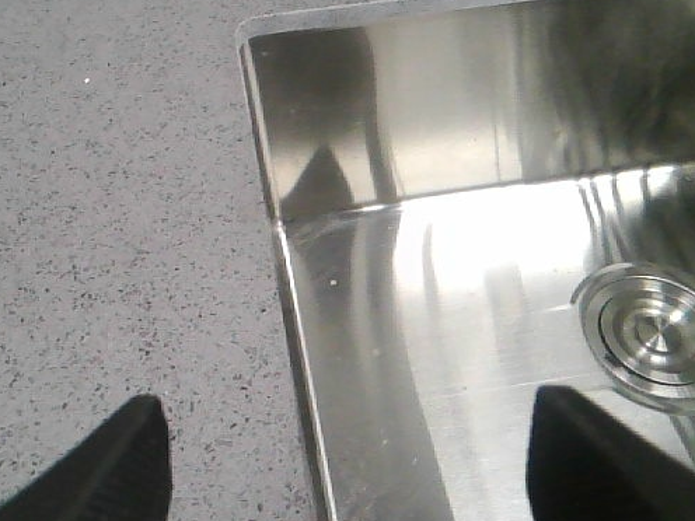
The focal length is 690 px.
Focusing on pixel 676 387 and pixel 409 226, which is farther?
pixel 409 226

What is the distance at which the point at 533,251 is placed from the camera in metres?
0.60

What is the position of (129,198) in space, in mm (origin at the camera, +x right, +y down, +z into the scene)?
(-114, -33, 356)

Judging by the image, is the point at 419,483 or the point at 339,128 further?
the point at 339,128

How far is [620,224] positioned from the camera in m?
0.61

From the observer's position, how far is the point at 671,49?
557 mm

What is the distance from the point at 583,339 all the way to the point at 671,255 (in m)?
0.12

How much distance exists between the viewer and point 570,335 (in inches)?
22.11

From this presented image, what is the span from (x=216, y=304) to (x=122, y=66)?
18.8 centimetres

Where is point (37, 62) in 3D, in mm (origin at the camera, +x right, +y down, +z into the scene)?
(-193, -123, 419)

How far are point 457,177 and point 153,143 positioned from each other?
0.33m

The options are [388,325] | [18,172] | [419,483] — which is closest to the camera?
[18,172]

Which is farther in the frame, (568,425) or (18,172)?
(18,172)

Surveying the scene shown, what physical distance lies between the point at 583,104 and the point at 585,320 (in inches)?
7.12

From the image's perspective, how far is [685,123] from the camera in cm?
63.2

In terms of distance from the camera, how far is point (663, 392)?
1.764 ft

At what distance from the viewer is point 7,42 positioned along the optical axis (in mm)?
430

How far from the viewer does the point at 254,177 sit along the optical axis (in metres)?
0.37

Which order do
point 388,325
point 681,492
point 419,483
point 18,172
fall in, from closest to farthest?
point 681,492
point 18,172
point 419,483
point 388,325

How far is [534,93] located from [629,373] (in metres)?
0.23

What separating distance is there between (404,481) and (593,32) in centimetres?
36.1

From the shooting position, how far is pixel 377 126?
22.45 inches

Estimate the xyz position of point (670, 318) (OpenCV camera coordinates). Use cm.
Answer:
(25.8, 4.7, 57.7)
